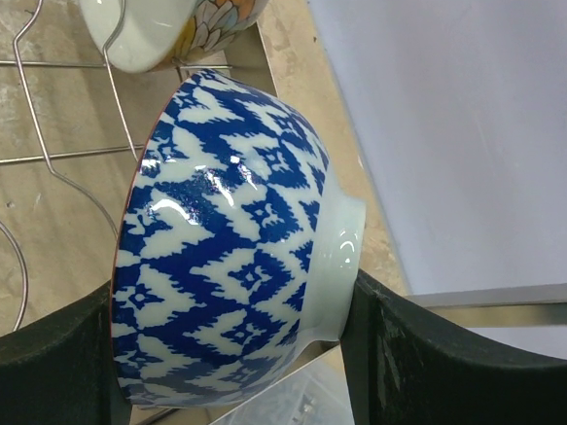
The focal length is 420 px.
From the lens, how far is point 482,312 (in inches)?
7.70

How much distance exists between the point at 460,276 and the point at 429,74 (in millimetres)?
178

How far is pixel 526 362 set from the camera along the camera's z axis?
0.06m

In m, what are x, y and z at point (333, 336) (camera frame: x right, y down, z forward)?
(0.015, 0.038, 0.128)

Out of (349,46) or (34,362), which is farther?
(349,46)

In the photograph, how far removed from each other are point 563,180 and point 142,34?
30.5cm

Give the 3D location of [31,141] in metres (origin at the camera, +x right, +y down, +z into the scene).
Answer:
(-0.128, -0.036, 0.205)

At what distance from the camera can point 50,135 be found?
8.31 inches

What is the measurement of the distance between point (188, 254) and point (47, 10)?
0.21 metres

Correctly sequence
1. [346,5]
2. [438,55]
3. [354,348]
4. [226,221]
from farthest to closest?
[346,5], [438,55], [354,348], [226,221]

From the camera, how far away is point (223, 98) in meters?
0.11

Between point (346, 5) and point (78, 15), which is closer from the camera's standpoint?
point (78, 15)

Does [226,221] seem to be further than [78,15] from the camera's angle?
No

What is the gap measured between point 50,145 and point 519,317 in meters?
0.23

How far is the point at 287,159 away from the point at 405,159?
304 mm

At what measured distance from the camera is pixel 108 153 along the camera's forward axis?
23.1cm

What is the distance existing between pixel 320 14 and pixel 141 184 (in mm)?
353

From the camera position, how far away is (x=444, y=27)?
1.130ft

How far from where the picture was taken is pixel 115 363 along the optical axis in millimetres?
96

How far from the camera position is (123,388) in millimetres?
103

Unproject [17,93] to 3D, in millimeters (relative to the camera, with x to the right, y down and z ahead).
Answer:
(-135, -61, 204)

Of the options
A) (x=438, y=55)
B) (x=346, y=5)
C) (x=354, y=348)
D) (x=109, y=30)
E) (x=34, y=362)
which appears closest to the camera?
(x=34, y=362)

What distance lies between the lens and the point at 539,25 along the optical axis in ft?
1.01
